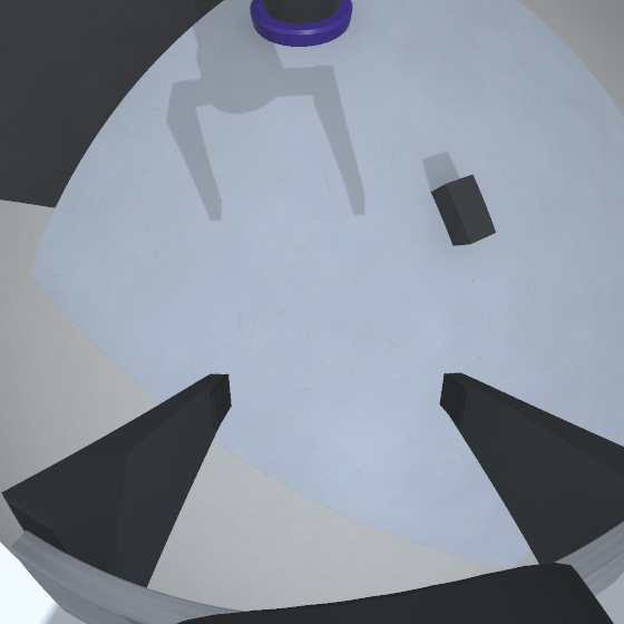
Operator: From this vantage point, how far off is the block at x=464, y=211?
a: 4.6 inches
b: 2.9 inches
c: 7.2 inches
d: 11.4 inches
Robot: c
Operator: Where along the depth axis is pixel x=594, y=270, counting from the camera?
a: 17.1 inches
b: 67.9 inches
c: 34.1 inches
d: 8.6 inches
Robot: d
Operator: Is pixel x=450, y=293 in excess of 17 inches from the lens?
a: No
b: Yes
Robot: a
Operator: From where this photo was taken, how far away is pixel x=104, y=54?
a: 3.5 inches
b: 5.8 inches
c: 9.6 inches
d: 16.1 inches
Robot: c
